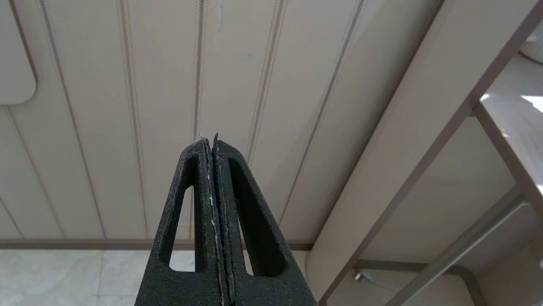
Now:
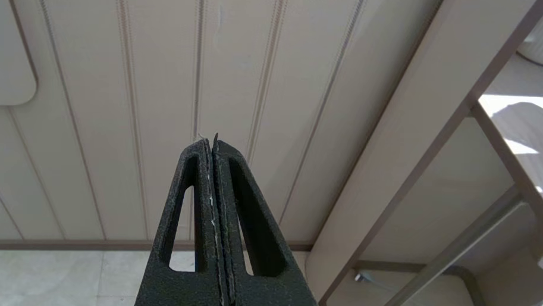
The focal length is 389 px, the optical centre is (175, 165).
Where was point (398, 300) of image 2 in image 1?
[399, 300]
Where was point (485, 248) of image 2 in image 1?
[485, 248]
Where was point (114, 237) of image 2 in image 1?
[114, 236]
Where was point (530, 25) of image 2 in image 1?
[533, 24]
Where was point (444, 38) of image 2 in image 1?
[446, 37]
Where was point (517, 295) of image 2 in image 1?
[517, 295]
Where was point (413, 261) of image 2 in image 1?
[414, 261]
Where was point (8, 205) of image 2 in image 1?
[7, 204]
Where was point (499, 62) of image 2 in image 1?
[501, 61]
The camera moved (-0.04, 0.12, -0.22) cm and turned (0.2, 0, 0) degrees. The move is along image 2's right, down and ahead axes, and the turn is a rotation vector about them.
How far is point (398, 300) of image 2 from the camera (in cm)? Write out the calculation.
Same point in image 1: (399, 300)
Lens distortion: small
Without the rotation = (399, 300) rotated by (-0.2, 0, 0) degrees = (399, 302)
Parallax in y = 302 - 300 = 2 px, too small to triangulate
Estimated depth ≈ 64.1 cm
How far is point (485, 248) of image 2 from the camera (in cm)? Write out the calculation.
Same point in image 1: (485, 248)
Lens distortion: small
Without the rotation = (485, 248) rotated by (-0.2, 0, 0) degrees = (485, 249)
Parallax in y = 249 - 248 = 1 px, too small to triangulate
Estimated depth ≈ 98.0 cm
